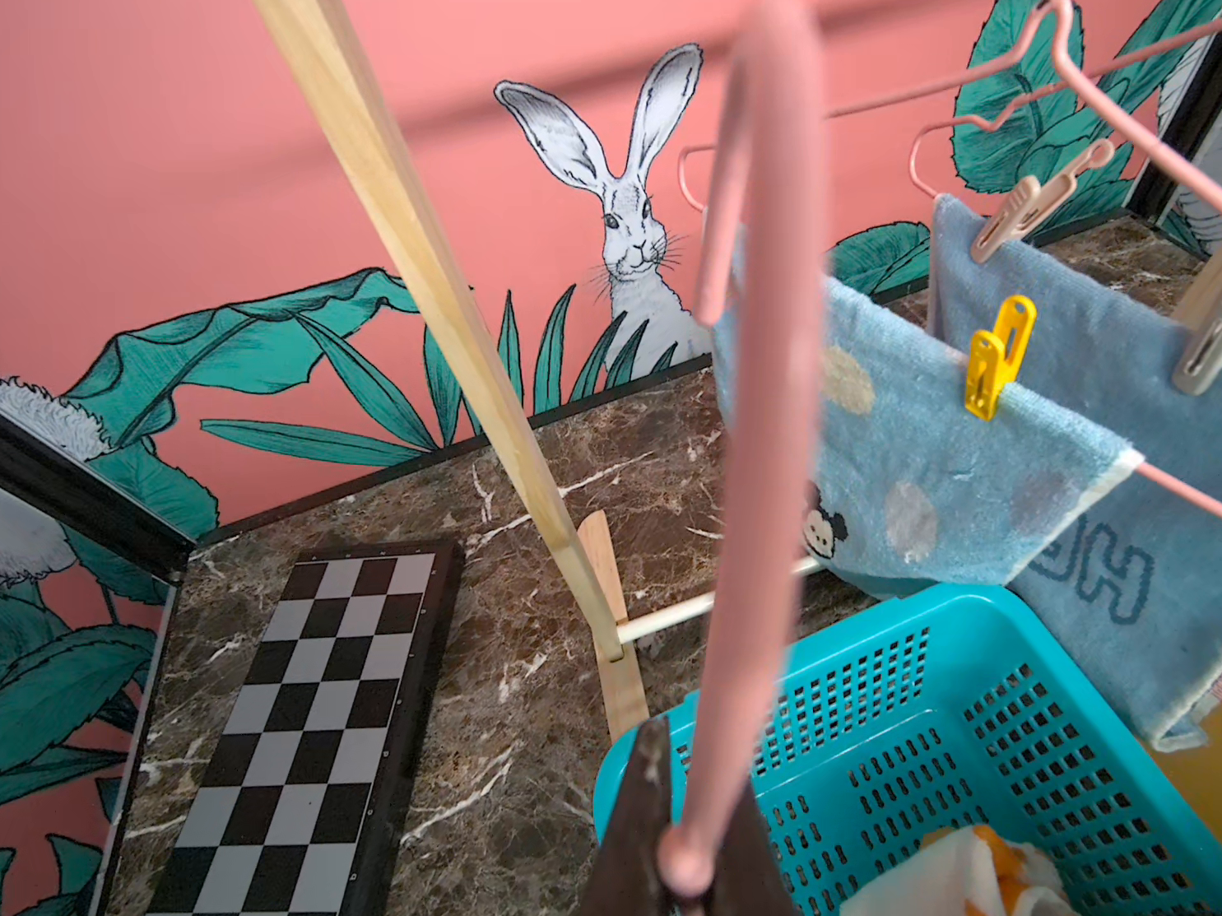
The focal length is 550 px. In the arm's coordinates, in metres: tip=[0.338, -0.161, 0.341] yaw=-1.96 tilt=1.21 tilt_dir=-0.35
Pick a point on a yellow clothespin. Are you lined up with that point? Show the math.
Yellow clothespin: pixel (996, 359)
Spot straight below the gripper: (728, 899)
Gap right in the image ≈ 0.120 m
Gap up in the image ≈ 0.136 m
Image right, in the arm's axes = (cos(yaw), sin(yaw)) = (cos(-1.96), sin(-1.96)) = (-0.379, -0.925)
Image up, in the arm's axes = (-sin(yaw), cos(yaw)) = (0.925, -0.379)
Move = gap right * image right + gap up * image up = 0.120 * (-0.379, -0.925) + 0.136 * (0.925, -0.379) = (0.080, -0.163) m
Goal = tip + move = (0.338, -0.161) + (0.080, -0.163) = (0.418, -0.324) m
Distance to move = sqrt(0.080^2 + (-0.163)^2) = 0.182 m
Lined up (within 0.02 m)? 0.182 >= 0.02, so no
